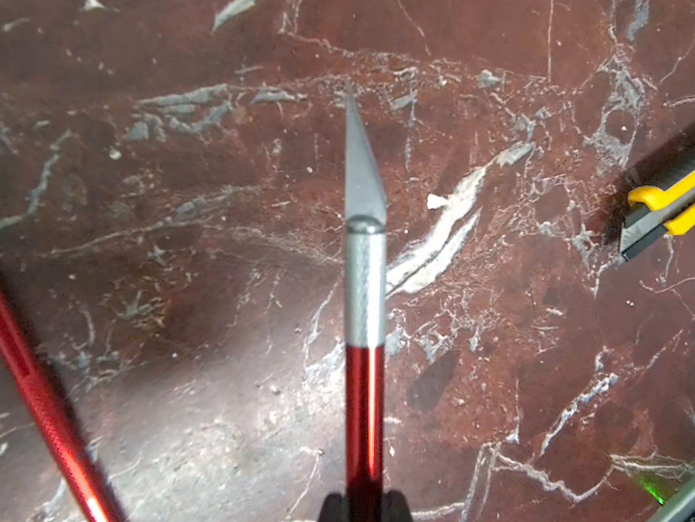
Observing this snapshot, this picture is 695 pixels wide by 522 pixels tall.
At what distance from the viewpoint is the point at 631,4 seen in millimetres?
223

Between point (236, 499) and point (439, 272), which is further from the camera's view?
point (439, 272)

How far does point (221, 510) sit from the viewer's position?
16.7 centimetres

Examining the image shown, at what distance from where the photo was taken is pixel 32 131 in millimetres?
138

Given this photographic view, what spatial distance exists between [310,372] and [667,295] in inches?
7.89

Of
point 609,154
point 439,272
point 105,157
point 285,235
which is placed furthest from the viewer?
point 609,154

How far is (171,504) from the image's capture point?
16.1 cm

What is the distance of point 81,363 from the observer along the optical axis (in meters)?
0.148

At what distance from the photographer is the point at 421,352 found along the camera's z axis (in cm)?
19.2

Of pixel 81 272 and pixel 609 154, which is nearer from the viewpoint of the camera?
pixel 81 272

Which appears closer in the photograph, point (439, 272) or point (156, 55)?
point (156, 55)

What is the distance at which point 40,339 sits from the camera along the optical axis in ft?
0.470

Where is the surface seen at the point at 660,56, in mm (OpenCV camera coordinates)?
(162, -99, 233)

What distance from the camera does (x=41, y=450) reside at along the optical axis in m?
0.146

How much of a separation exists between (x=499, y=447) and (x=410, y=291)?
0.272 feet

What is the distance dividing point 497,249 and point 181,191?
13.1 cm

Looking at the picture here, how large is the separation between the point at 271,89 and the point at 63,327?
97mm

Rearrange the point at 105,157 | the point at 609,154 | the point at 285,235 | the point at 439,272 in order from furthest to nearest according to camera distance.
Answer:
1. the point at 609,154
2. the point at 439,272
3. the point at 285,235
4. the point at 105,157

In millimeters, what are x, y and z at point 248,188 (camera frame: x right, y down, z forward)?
(-34, -24, 162)

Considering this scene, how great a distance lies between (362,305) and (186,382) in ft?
0.314

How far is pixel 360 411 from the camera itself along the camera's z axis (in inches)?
3.71

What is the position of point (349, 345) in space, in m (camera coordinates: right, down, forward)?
(0.000, 0.015, 0.092)

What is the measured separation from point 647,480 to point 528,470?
0.086 m
